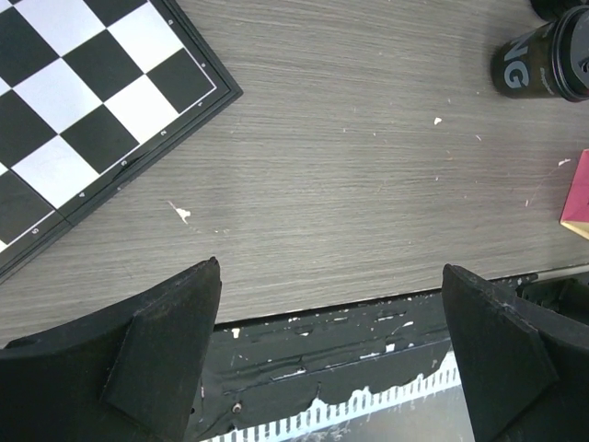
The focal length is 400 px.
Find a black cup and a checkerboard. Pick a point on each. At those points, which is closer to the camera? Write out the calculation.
Black cup: at (560, 62), depth ≈ 37.6 cm
Checkerboard: at (88, 78), depth ≈ 26.8 cm
Depths: 26.8 < 37.6
Answer: checkerboard
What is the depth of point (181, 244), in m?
0.331
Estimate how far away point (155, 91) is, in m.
0.288
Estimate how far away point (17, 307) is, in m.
0.284
